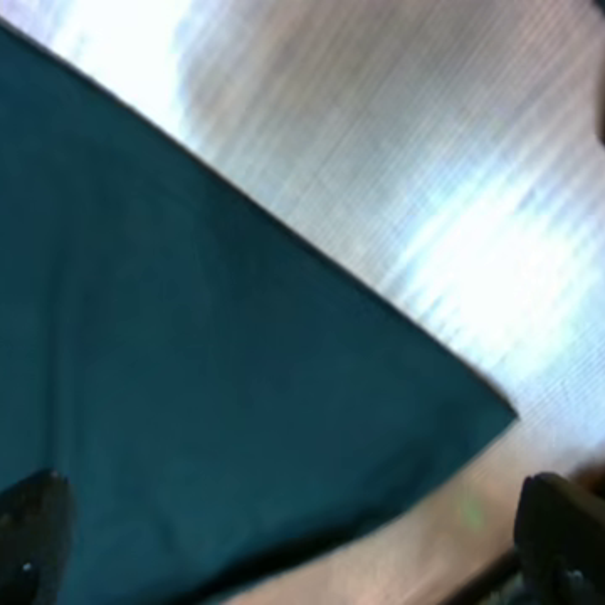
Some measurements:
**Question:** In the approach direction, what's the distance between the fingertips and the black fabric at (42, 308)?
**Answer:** 0.152 meters

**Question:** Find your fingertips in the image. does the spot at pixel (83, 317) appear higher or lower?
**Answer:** higher

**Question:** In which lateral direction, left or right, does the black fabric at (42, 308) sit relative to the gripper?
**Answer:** left

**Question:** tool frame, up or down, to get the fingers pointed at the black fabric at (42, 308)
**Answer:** down

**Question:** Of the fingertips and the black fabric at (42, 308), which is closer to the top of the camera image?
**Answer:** the black fabric at (42, 308)

